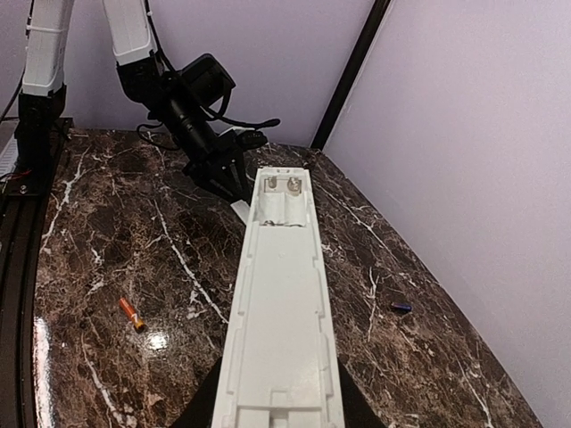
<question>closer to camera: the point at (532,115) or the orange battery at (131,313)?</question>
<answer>The orange battery at (131,313) is nearer.</answer>
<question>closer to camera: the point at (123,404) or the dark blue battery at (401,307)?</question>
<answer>The point at (123,404) is nearer.</answer>
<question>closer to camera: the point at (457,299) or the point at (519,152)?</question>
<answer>The point at (519,152) is nearer.</answer>
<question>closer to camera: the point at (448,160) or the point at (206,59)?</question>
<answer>The point at (206,59) is nearer.</answer>
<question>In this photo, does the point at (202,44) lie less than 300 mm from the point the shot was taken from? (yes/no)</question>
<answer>No</answer>
